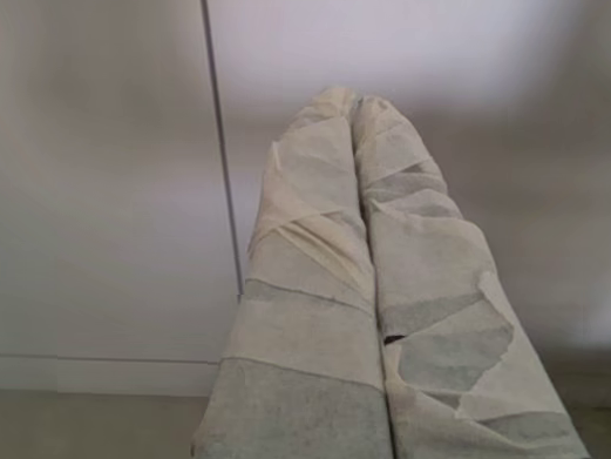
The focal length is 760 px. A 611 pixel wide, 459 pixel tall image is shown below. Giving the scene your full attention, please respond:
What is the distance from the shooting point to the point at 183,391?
41.10 inches

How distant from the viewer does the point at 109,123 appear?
1.996ft

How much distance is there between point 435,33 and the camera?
532mm

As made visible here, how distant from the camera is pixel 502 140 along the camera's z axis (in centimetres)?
62.5

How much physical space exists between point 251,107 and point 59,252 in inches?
11.43

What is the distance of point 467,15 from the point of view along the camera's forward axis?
20.46 inches

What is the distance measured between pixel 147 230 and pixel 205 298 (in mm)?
139

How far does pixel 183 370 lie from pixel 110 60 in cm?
53.8

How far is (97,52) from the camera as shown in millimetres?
543

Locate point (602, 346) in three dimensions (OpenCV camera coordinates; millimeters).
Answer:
(345, 135, 912)

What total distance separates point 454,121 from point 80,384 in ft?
2.157

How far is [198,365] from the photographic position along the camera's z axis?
0.978m

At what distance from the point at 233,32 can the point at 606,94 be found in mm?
288

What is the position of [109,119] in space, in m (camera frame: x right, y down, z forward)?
(-0.158, -0.089, 0.603)

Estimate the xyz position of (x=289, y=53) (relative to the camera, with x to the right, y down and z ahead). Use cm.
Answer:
(-1.2, -12.9, 54.8)

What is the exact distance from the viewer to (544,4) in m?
0.511

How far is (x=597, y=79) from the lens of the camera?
22.35 inches
